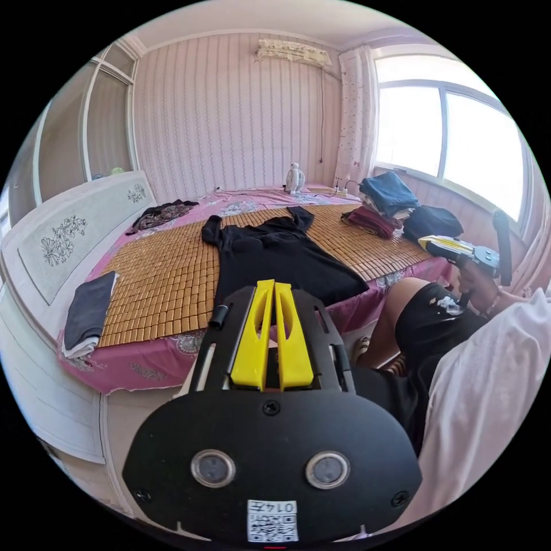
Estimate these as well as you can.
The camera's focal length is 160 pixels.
- Estimate the distance from the camera to pixel x=169, y=196. Reply in plain English.
- The depth of pixel x=169, y=196 is 2272 mm.
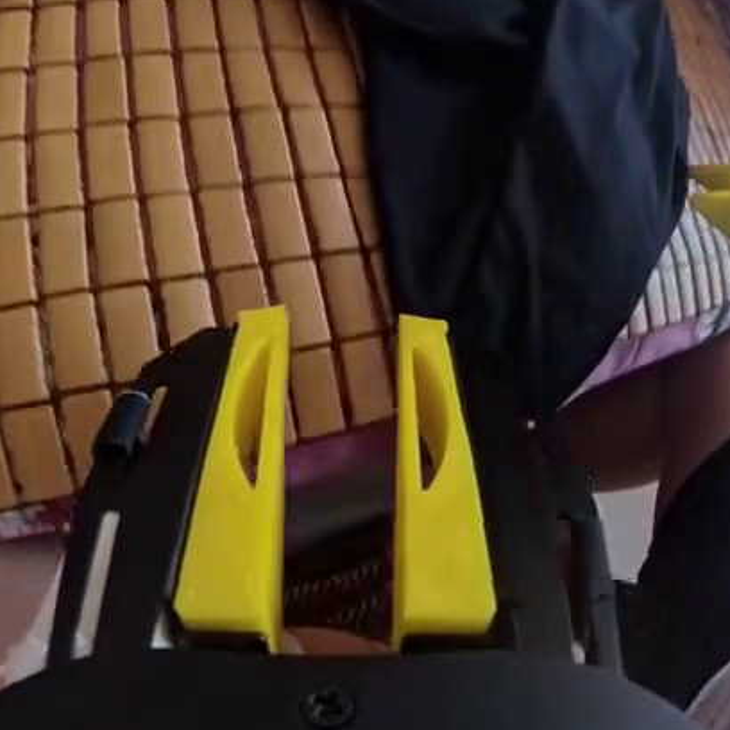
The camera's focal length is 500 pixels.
- Estimate the distance from the camera to pixel x=319, y=199. Reply in plain English.
- The depth of pixel x=319, y=199 is 322 mm.
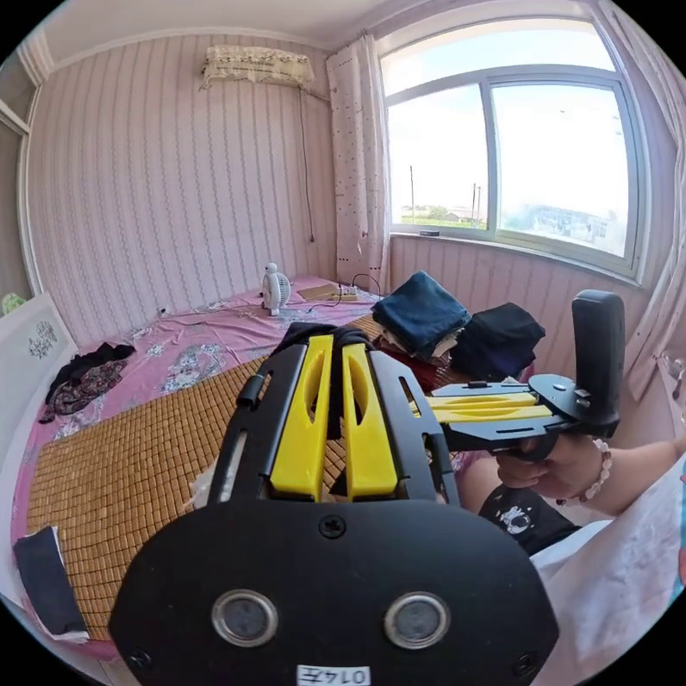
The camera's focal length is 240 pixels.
- Estimate the distance from the camera to pixel x=315, y=211. Reply in plain English.
- The depth of pixel x=315, y=211 is 2912 mm.
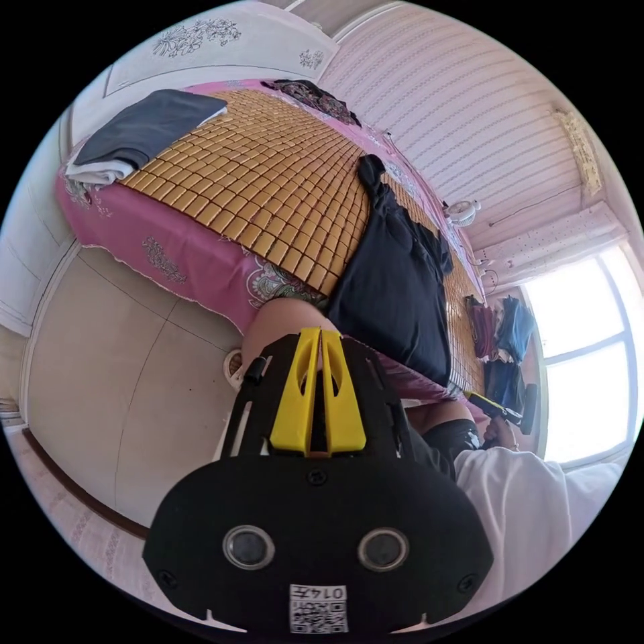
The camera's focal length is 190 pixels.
- Estimate the distance from the camera to pixel x=196, y=258. Reply in plain English.
- The depth of pixel x=196, y=258 is 362 mm.
